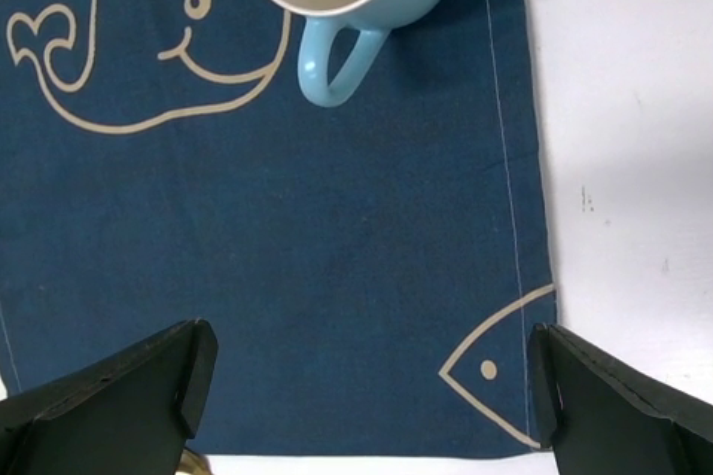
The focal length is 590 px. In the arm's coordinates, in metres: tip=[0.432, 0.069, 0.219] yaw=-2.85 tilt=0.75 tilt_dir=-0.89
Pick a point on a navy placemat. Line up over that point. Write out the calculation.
Navy placemat: pixel (142, 174)
Where the gripper would land: (499, 232)
Offset right in the picture ≈ -0.245 m
Offset up in the picture ≈ 0.030 m
Picture right, in the arm's axes = (cos(yaw), sin(yaw)) = (cos(-2.85), sin(-2.85)) = (-0.958, -0.287)
Picture up, in the arm's axes = (-sin(yaw), cos(yaw)) = (0.287, -0.958)
Move = offset right × picture right + offset up × picture up = -0.245 × (-0.958, -0.287) + 0.030 × (0.287, -0.958) = (0.243, 0.042) m
Goal = tip + move = (0.432, 0.069) + (0.243, 0.042) = (0.675, 0.111) m
Distance to move = √(0.243² + 0.042²) = 0.247 m
Already lined up (within 0.02 m)? 0.247 ≥ 0.02, so no
